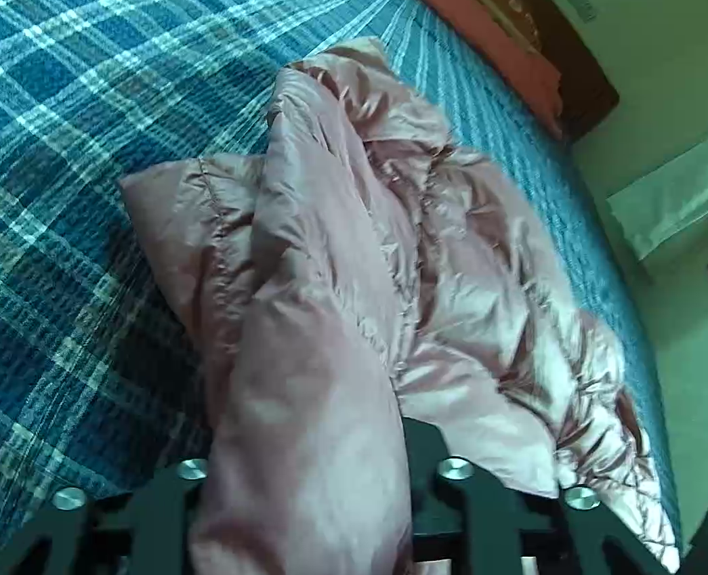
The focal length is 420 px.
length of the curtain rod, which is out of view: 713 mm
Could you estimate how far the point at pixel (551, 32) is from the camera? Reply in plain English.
The distance between the lens and the point at pixel (551, 32) is 139.1 centimetres.
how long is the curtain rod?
the curtain rod is 713 mm long.
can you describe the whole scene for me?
a shiny pink quilted garment is bunched up on a blue and white plaid cover, which looks like it's on a bed. dark gripper parts with silvery round bolts show along the bottom, and something orange and brown sits at the far edge. there's a pale greenish area off to the right.
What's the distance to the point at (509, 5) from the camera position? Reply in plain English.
In camera coordinates, the point at (509, 5) has a depth of 108.6 centimetres.
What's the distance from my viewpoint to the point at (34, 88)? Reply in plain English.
The point at (34, 88) is at a depth of 12.7 centimetres.
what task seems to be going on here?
it looks like the gripper is handling or folding a pink puffy garment.
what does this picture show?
a shiny pink puffy garment, probably a jacket, lies on a blue plaid cover with part of a dark gripper at the bottom edge.
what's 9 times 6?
it's 54
